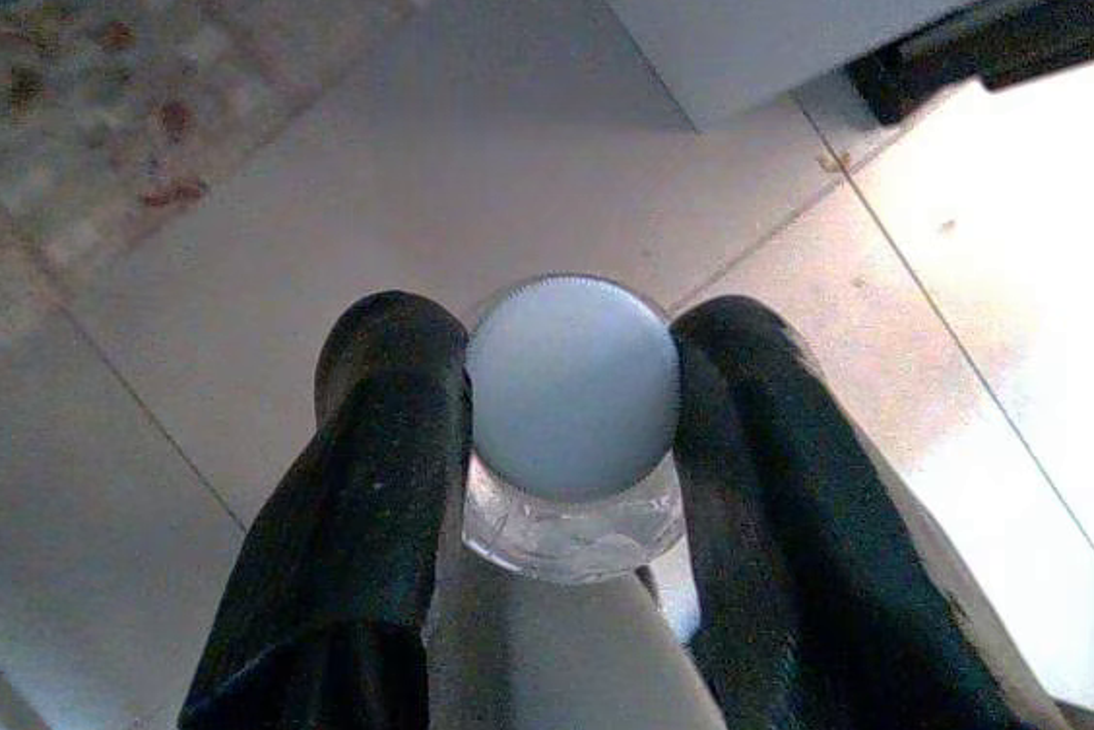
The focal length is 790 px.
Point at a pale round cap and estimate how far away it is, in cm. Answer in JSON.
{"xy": [571, 387], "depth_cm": 9.5}
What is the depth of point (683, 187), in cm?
64.8
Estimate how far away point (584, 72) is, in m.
0.64
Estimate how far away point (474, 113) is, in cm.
63.3
